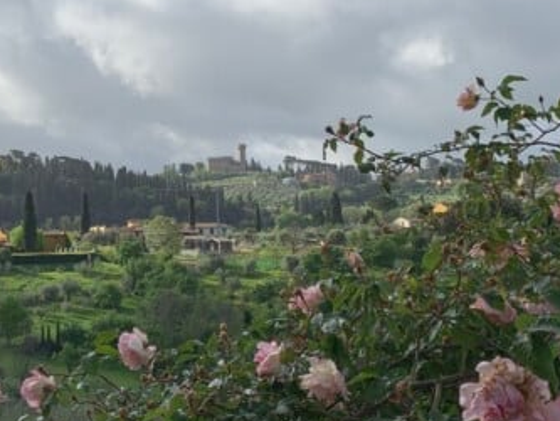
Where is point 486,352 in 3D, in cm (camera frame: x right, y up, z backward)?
(44, -31, -199)

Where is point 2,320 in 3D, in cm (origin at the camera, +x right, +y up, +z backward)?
(-937, -375, -2843)

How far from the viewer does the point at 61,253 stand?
45.1 meters

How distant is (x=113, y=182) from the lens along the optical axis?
6463 cm

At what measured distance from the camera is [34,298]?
33.2m

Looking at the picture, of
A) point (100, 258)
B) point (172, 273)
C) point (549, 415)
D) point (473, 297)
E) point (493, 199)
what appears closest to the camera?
point (549, 415)

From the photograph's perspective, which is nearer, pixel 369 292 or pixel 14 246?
pixel 369 292

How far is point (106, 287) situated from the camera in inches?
1303

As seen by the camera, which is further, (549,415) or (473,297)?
(473,297)

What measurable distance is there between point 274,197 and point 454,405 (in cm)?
6972

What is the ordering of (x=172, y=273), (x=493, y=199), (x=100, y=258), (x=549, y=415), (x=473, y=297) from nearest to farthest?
(x=549, y=415) → (x=473, y=297) → (x=493, y=199) → (x=172, y=273) → (x=100, y=258)

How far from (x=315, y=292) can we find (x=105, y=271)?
1466 inches

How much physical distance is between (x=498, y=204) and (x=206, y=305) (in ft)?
47.5

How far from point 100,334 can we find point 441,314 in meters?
0.83

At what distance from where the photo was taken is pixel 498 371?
141 centimetres

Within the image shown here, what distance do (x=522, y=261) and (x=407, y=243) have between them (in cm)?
61

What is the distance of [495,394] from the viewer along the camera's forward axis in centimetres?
141

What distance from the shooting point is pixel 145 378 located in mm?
2110

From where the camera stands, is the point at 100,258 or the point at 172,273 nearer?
the point at 172,273

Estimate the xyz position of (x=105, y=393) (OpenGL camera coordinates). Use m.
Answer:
(-0.44, -0.46, -2.16)

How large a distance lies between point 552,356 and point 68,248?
154 ft

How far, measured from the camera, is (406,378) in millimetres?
2017

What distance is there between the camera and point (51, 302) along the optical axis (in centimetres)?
3261
